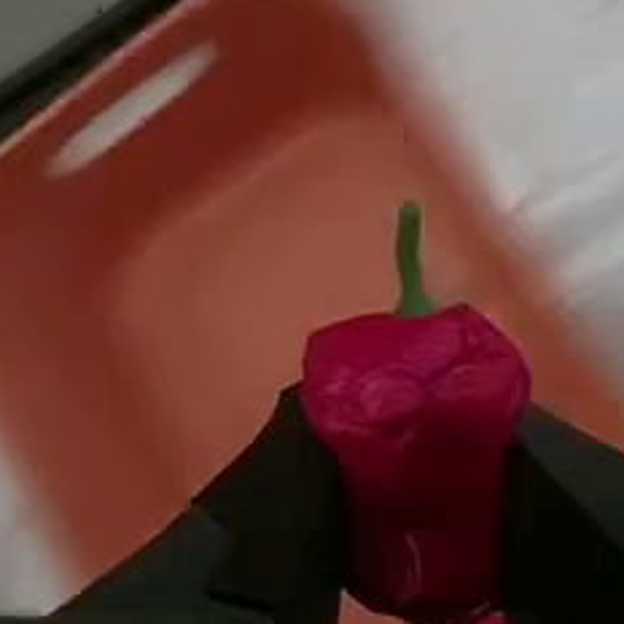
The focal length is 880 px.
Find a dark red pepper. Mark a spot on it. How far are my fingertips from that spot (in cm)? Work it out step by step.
Where the fingertips would meet: pixel (405, 443), depth ≈ 11.0 cm
Dark red pepper: pixel (412, 458), depth ≈ 8.4 cm
Ahead = object depth − fingertip depth = 8.4 − 11.0 = -2.6 cm
Right of the fingertips ≈ -0.2 cm
Down from the fingertips ≈ -0.3 cm
Straight-line distance = √(ahead² + right² + down²) = √((-2.6)² + (-0.2)² + (-0.3)²) = 2.6 cm
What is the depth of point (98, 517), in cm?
24.2
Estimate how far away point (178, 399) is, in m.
0.292
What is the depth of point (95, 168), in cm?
25.1
